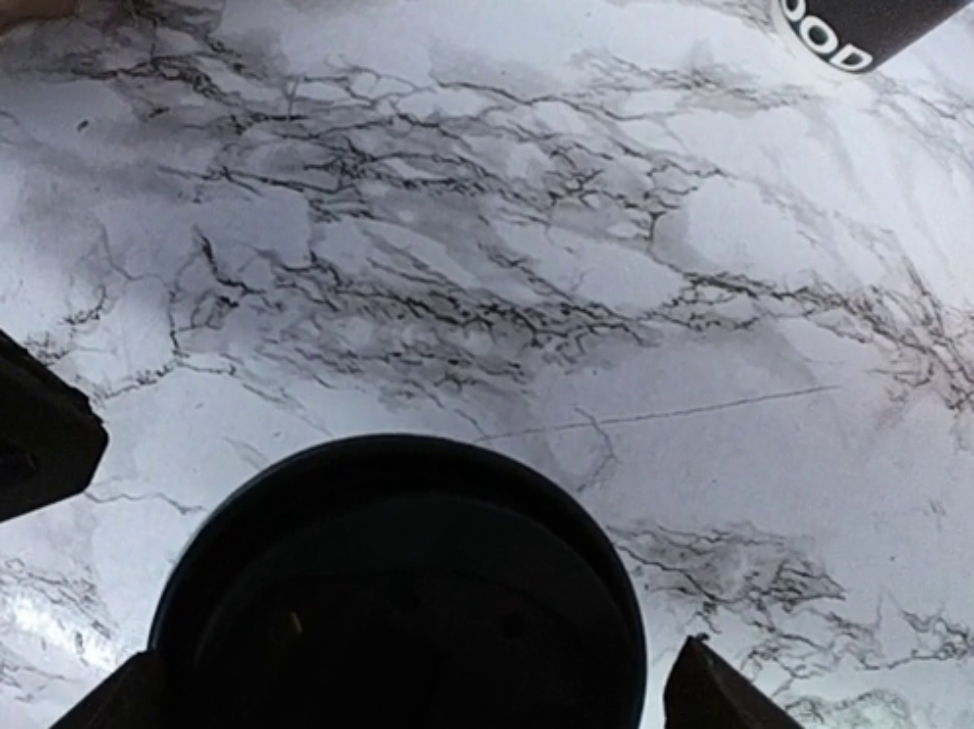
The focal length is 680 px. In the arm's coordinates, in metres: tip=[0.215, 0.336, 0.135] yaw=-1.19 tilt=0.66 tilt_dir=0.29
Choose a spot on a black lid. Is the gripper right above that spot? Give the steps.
Black lid: pixel (396, 635)
Spot straight below the gripper: (420, 693)
Gap right in the picture ≈ -0.004 m
Gap up in the picture ≈ 0.010 m
Picture right, in the arm's axes = (cos(yaw), sin(yaw)) = (cos(-1.19), sin(-1.19)) = (0.372, -0.928)
Picture up, in the arm's axes = (-sin(yaw), cos(yaw)) = (0.928, 0.372)
Move = gap right * picture right + gap up * picture up = -0.004 * (0.372, -0.928) + 0.010 * (0.928, 0.372) = (0.008, 0.007) m
Target = tip + move = (0.215, 0.336) + (0.008, 0.007) = (0.223, 0.343) m
Distance to move = sqrt(0.008^2 + 0.007^2) = 0.011 m
Lined up (within 0.02 m)? 0.011 < 0.02, so yes
